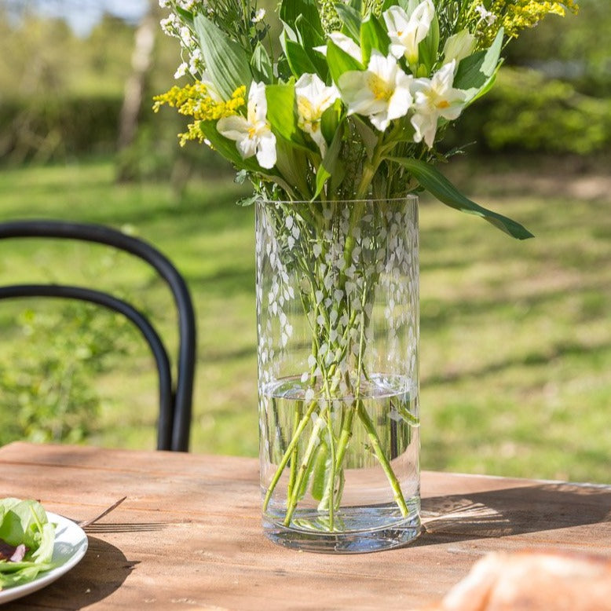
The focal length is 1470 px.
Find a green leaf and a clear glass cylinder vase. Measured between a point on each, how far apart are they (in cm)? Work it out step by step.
Green leaf: pixel (457, 196), depth ≈ 103.6 cm
Clear glass cylinder vase: pixel (338, 371), depth ≈ 108.6 cm
Difference in the image plane ≈ 15.1 cm
Depth difference = 108.6 − 103.6 = 5.0 cm
Straight-line distance = √(difference in the image plane² + depth difference²) = √(15.1² + 5.0²) = 15.9 cm
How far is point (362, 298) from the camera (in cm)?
108.2
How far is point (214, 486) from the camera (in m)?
1.252
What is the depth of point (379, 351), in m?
1.091
